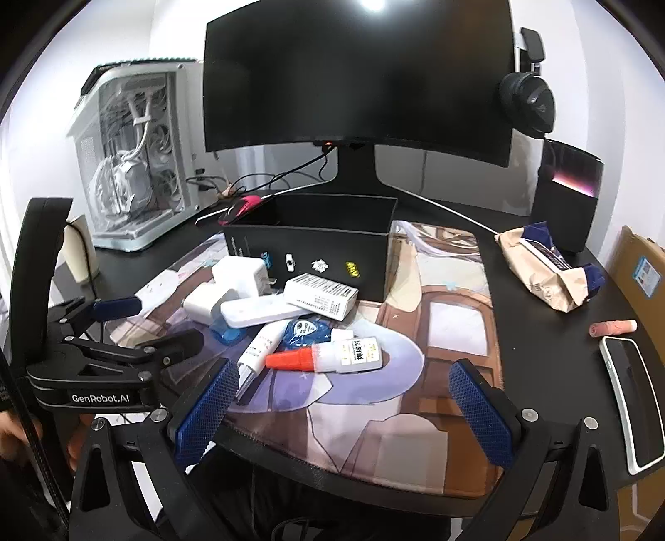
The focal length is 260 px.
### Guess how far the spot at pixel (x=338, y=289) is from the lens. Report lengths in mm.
227

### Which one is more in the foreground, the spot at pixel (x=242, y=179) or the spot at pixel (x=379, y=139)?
spot at pixel (x=379, y=139)

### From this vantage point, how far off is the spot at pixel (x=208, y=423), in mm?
74

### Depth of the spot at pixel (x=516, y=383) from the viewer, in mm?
163

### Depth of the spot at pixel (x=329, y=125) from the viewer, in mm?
367

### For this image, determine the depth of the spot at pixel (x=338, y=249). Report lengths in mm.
226

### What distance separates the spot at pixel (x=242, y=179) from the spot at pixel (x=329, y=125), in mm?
479

